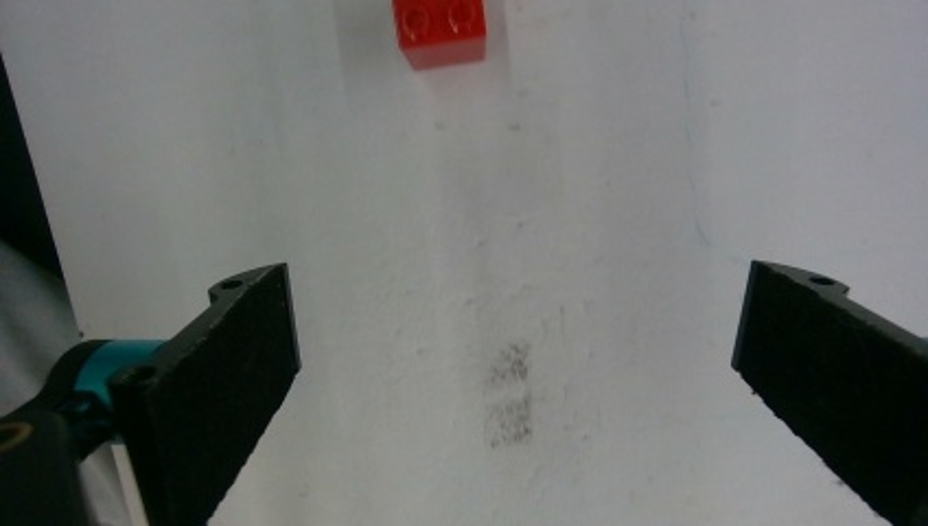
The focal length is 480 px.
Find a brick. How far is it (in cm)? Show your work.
Pixel: (441, 29)
Edge pixels: (397, 35), (484, 35)
Apparent span = 484 - 397 = 87 px
Actual span ≈ 3.1 cm
Depth = focal length × actual span / apparent span = 480 × 3.1 / 87 = 17.1 cm
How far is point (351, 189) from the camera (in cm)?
21.4
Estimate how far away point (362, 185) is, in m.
0.214
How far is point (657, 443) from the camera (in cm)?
22.3
